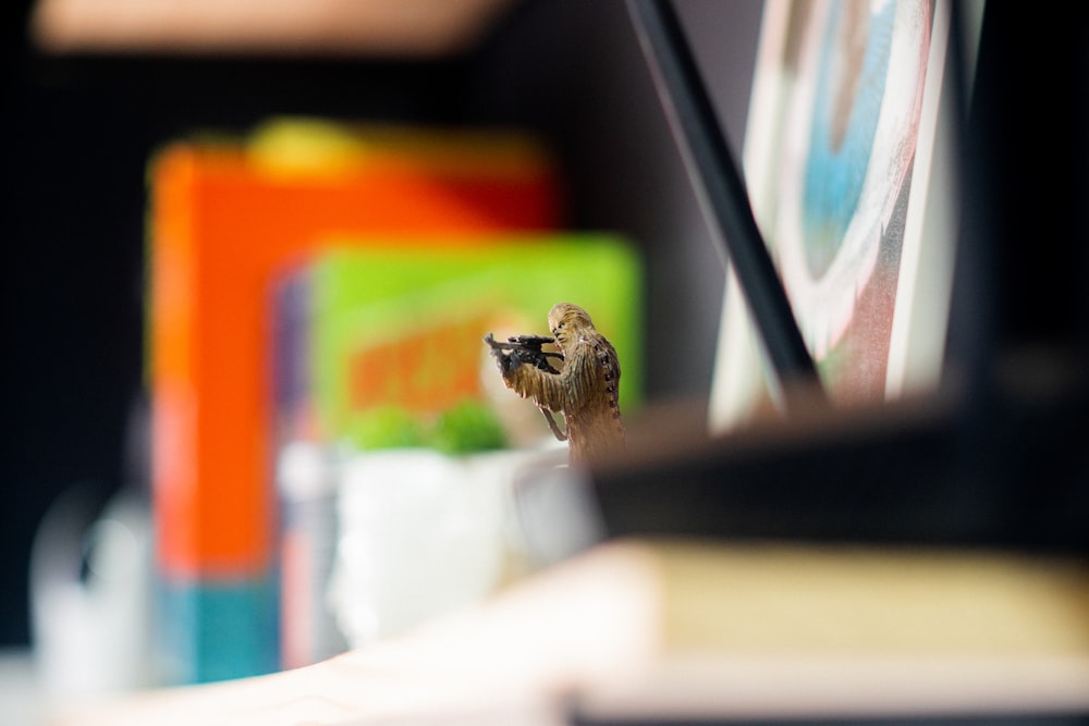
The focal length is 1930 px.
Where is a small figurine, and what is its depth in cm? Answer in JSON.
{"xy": [569, 382], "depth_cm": 57.9}
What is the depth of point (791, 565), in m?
0.445
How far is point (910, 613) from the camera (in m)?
0.440
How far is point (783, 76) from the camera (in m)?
0.708
